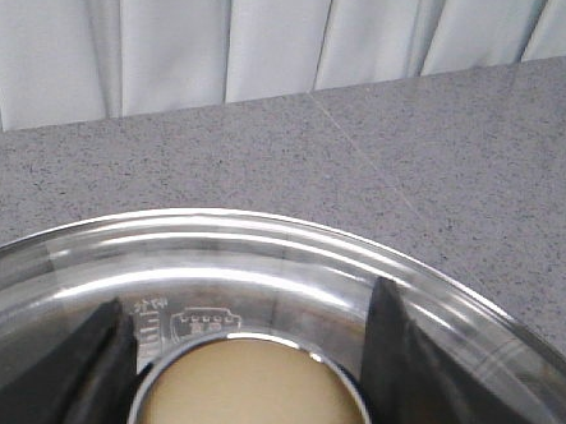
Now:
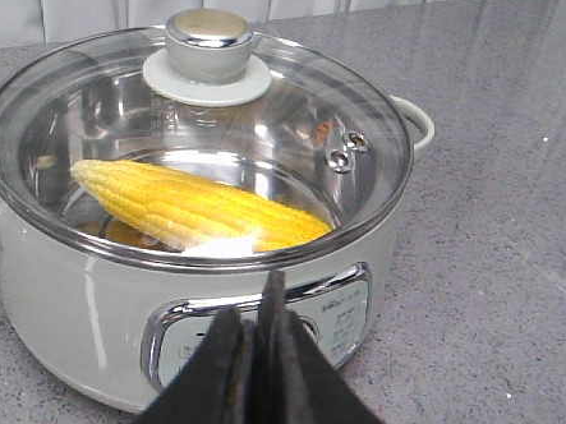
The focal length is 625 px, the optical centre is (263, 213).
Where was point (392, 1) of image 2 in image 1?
[481, 61]
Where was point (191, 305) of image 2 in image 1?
out of view
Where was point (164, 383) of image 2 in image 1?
out of view
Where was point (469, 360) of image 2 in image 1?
out of view
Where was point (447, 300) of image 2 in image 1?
out of view
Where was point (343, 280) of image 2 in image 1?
out of view
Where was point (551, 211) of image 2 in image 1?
out of view
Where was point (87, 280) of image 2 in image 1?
out of view
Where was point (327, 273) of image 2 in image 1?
out of view
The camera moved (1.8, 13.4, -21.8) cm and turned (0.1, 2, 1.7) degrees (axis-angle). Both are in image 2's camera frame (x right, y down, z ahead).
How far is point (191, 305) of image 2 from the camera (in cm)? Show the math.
In image 1: out of view, so can't triangulate
Estimated depth ~ 28.2 cm
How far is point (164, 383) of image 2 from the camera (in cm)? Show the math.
In image 1: out of view, so can't triangulate
Estimated depth ~ 30.4 cm
